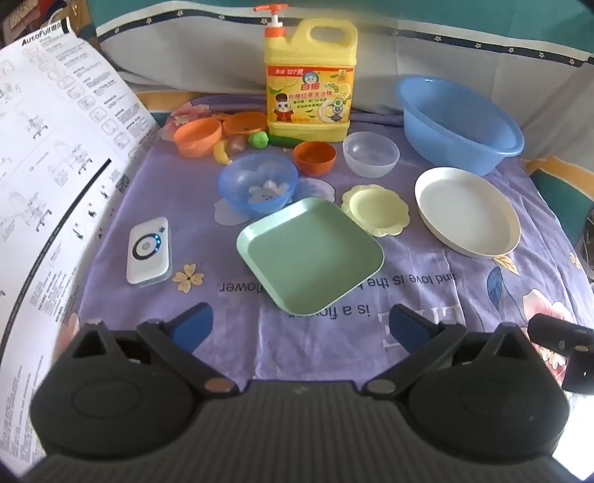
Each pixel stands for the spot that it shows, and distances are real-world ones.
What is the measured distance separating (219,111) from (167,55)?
188 millimetres

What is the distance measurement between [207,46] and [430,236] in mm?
544

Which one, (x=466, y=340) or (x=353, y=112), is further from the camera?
(x=353, y=112)

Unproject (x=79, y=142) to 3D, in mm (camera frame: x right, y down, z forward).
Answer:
(-408, -179, 369)

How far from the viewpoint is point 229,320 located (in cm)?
27.3

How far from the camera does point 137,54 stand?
446mm

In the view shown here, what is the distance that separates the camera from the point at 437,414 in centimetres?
4.7

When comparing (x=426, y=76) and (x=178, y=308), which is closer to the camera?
(x=178, y=308)

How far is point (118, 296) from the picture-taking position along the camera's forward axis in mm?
286

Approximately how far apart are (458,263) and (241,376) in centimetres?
29.1

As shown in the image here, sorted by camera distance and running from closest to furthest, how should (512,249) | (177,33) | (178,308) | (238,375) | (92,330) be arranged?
(92,330) → (238,375) → (178,308) → (512,249) → (177,33)

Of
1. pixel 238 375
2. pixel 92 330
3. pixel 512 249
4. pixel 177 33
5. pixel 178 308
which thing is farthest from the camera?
pixel 177 33

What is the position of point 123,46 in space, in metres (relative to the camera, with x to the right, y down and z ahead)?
(-0.415, -0.453, 0.430)

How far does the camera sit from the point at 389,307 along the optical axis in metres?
0.282

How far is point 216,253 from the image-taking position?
32.9 cm

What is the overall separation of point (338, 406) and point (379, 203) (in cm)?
35.4

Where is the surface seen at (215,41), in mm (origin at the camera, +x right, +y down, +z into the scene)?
(-171, -401, 436)

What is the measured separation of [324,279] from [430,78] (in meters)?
0.500

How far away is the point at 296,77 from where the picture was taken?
385 mm

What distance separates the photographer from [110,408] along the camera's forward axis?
4.4cm

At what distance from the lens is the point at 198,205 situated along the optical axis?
0.381 metres

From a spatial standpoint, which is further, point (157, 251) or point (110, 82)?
point (110, 82)

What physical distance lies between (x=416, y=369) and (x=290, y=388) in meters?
0.036
